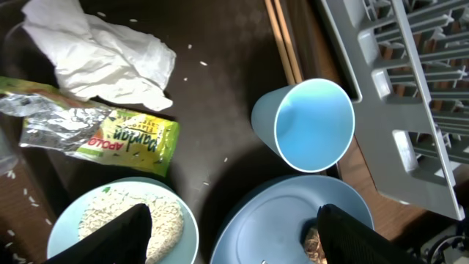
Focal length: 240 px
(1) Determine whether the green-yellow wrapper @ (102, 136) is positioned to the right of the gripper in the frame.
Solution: Nope.
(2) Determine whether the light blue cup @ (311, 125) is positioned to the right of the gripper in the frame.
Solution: Yep.
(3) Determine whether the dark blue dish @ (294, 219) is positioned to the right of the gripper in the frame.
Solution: Yep.
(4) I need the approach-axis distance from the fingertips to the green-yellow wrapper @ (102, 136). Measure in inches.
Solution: Approx. 5 in.
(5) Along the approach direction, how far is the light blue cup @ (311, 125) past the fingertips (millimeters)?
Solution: Approx. 152 mm.
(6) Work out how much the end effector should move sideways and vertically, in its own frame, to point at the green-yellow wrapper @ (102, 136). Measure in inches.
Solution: 5 in left, 1 in down.
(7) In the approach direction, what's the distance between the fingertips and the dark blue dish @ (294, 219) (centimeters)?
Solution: Approx. 15 cm.
